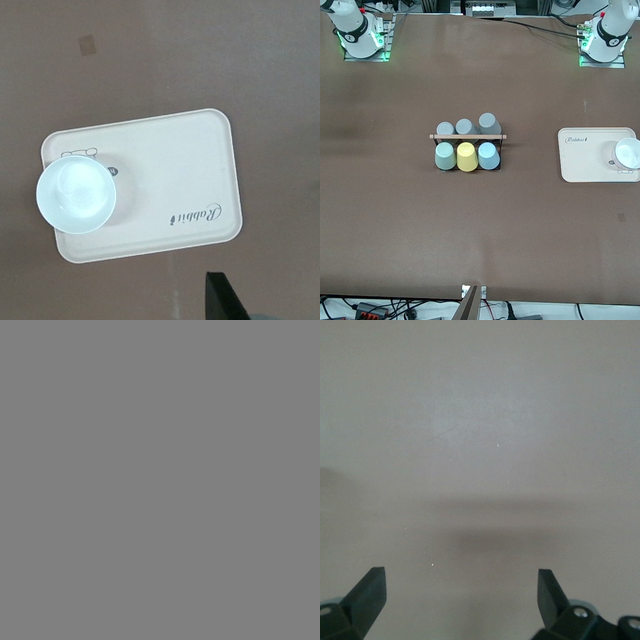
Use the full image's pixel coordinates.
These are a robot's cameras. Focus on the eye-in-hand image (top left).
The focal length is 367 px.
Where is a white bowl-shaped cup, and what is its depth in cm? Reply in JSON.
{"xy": [76, 195], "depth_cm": 58.5}
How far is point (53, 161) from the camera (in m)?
0.60
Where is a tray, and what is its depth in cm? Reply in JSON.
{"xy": [185, 167], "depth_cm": 59.5}
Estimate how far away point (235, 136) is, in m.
0.59
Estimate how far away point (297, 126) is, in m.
0.59
